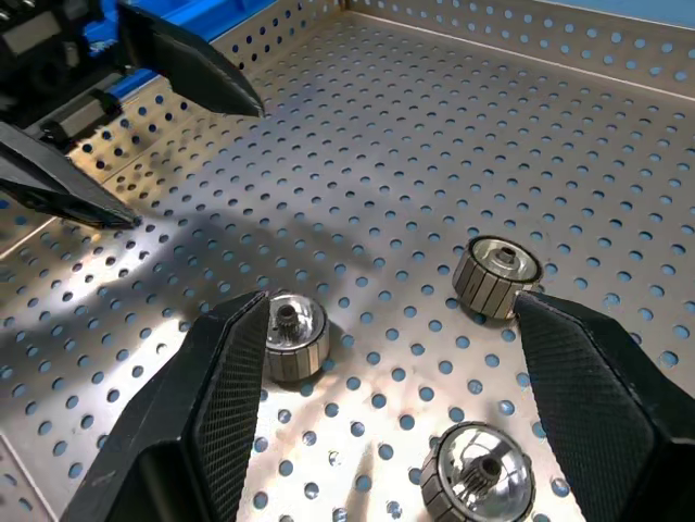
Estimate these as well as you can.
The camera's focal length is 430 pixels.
Query: Pick the farther one: the surface at (34,420) or the surface at (351,162). Reply in plain English.
Result: That would be the surface at (351,162).
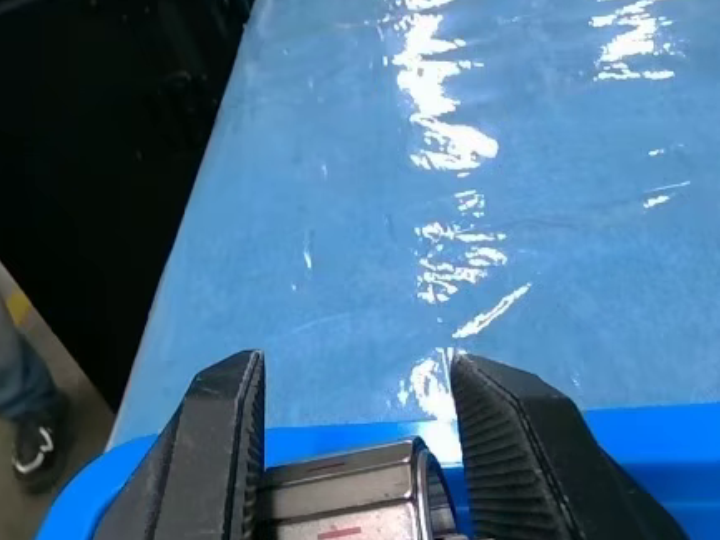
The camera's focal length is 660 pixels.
Query: Pick the farther one: the surface at (517,311) or the surface at (350,103). Reply in plain English.
Result: That would be the surface at (350,103).
